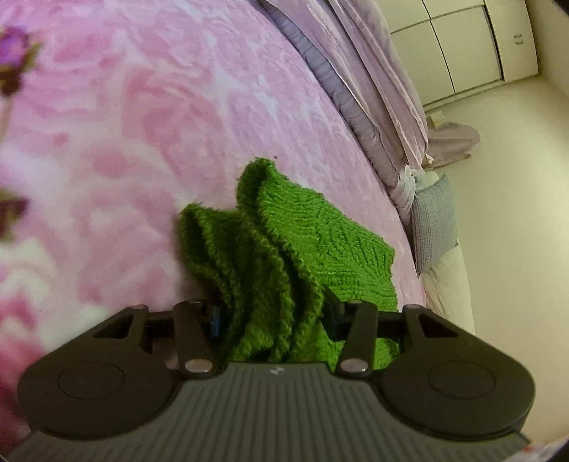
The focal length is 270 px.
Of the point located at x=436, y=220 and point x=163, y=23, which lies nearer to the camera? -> Point x=163, y=23.
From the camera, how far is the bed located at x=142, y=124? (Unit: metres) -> 0.131 m.
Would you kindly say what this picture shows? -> A bunched-up green cloth rests on a pink, patterned bed cover, with the dark jaws of a gripper in front of it.
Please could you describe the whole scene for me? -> The view is tilted and looks across a bed with a pink patterned cover towards a pale wall. A rumpled green cloth lies on the cover, just beyond two black gripper fingers at the bottom of the frame. More fabric and what look like cushions can be seen at the far side of the bed.
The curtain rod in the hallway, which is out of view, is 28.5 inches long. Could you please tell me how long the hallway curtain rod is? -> 28.5 inches
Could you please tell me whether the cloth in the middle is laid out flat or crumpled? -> Crumpled and bunched up
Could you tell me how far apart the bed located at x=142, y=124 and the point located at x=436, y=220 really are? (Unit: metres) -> 1.241 m.
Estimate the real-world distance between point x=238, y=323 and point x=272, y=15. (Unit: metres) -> 0.638 m.
